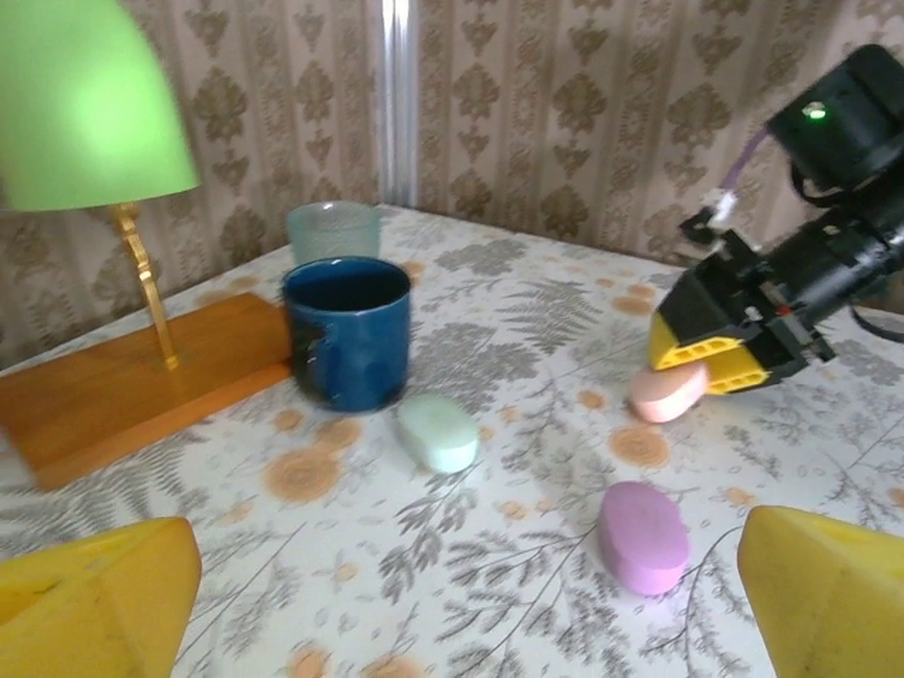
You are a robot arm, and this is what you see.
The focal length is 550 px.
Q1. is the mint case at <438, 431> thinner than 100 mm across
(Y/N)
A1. Y

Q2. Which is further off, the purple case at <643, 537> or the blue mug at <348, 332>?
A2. My answer is the blue mug.

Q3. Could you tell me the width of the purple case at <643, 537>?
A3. Somewhere near 44 mm.

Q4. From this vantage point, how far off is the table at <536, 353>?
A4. About 469 mm from the camera.

